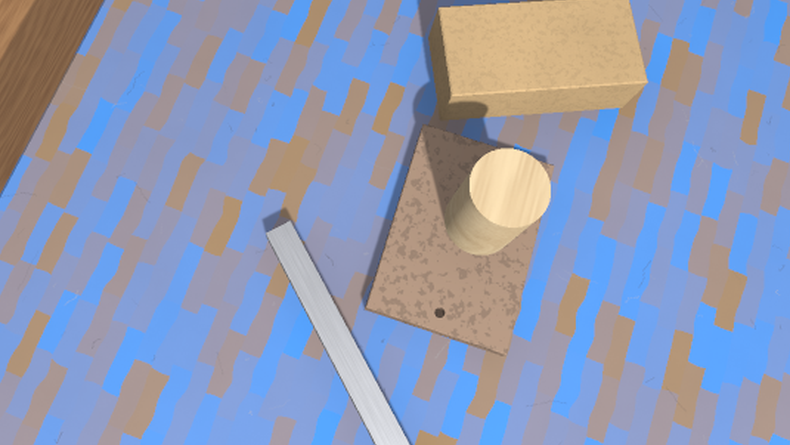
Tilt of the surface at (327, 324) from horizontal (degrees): 0
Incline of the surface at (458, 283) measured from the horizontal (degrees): 0
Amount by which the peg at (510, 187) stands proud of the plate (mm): 63
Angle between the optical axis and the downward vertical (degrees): 15
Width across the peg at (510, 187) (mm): 37
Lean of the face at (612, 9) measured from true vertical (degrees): 90
